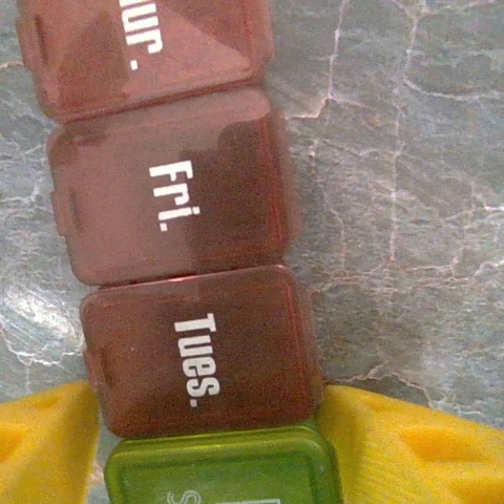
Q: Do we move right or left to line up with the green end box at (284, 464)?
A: Right, as far as I can tell.
